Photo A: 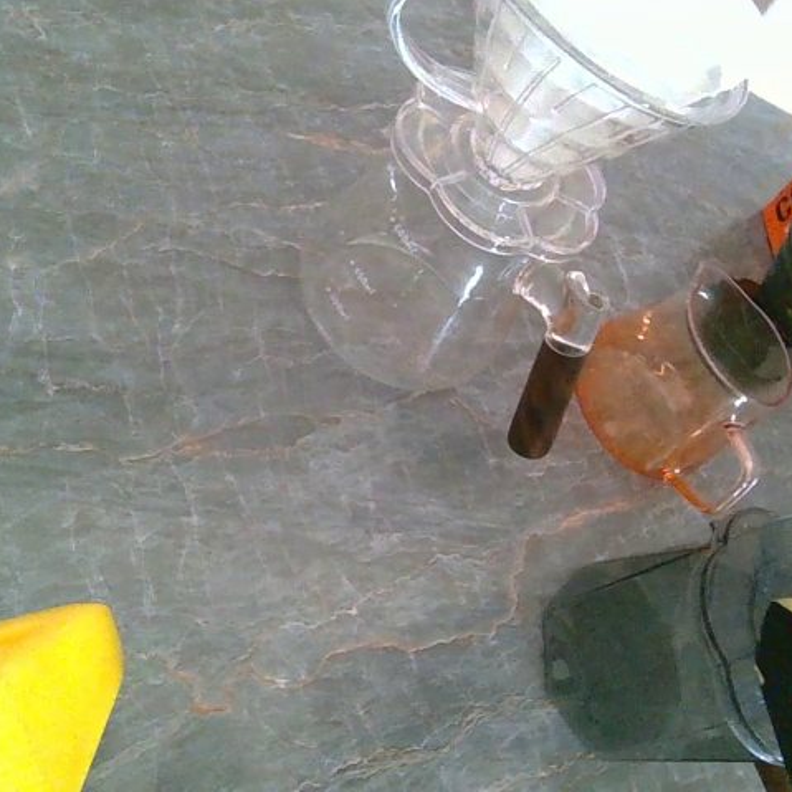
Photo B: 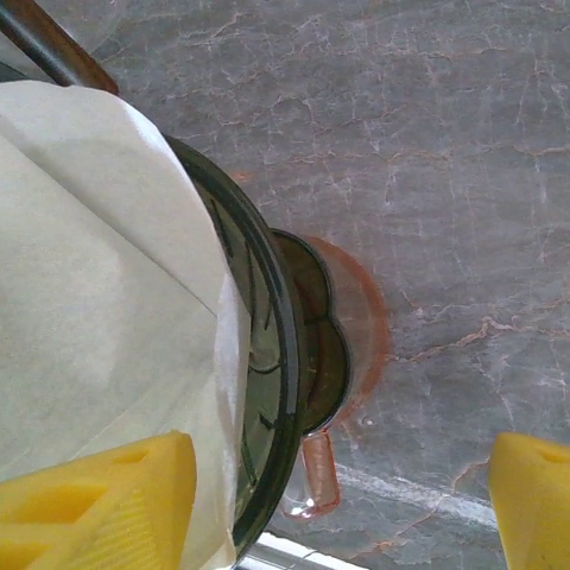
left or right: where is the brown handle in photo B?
left
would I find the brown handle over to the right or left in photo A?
right
